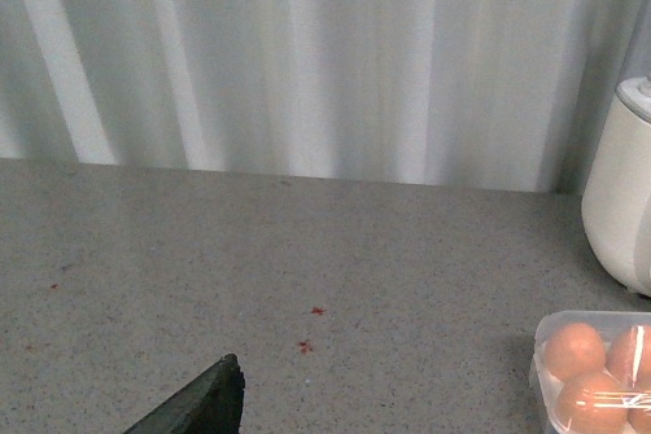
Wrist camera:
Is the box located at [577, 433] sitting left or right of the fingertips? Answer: Right, judging by the image.
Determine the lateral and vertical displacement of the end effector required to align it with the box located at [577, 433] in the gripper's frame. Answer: It's 4 inches right and 7 inches down in the gripper's frame.
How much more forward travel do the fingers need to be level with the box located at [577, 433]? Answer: 6 inches more.
